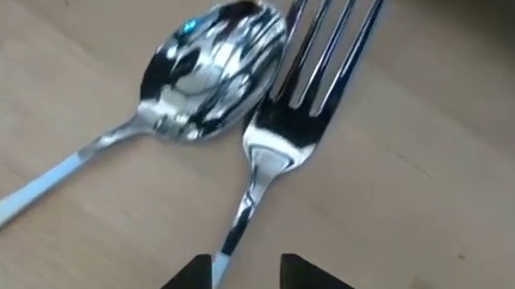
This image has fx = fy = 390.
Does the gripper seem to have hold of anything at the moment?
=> It doesn't clearly grip anything, though the fork's handle lies right beside its left finger.
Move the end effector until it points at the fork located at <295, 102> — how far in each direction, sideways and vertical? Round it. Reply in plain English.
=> Move 1 centimetre right and 4 centimetres up to align with the fork located at <295, 102>.
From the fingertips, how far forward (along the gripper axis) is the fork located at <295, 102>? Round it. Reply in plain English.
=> Close to 3 centimetres.
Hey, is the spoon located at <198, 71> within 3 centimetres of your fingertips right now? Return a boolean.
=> False
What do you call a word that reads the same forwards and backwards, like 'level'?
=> A palindrome
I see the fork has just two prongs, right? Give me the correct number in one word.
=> Four
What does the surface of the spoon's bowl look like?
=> Shiny, with mirror-like reflections
